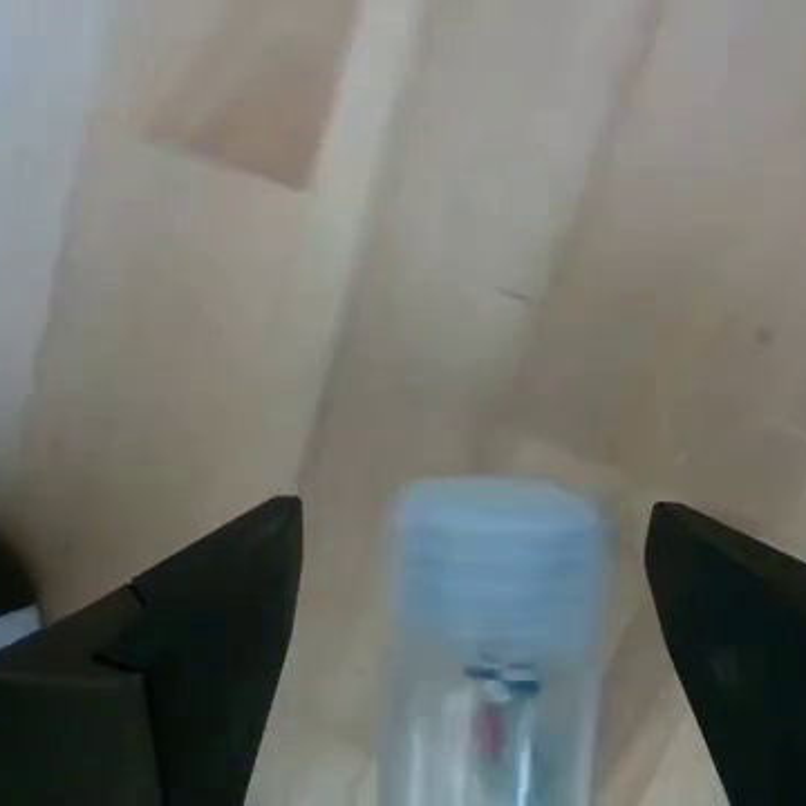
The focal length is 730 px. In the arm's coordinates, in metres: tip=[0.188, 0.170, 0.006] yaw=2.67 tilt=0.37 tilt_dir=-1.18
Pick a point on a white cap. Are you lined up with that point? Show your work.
White cap: at (502, 538)
Going straight down, the gripper lands at: (490, 519)
Offset right in the picture ≈ 0.002 m
Offset up in the picture ≈ -0.002 m
Picture right, in the arm's axes = (cos(yaw), sin(yaw)) = (cos(2.67), sin(2.67)) = (-0.891, 0.454)
Picture up, in the arm's axes = (-sin(yaw), cos(yaw)) = (-0.454, -0.891)
Move = offset right * picture right + offset up * picture up = 0.002 * (-0.891, 0.454) + (-0.002) * (-0.454, -0.891) = (-0.001, 0.003) m
Target = tip + move = (0.188, 0.170) + (-0.001, 0.003) = (0.187, 0.173) m
Length of the move = sqrt((-0.001)^2 + 0.003^2) = 0.003 m
Lined up (within 0.02 m)? 0.003 < 0.02, so yes
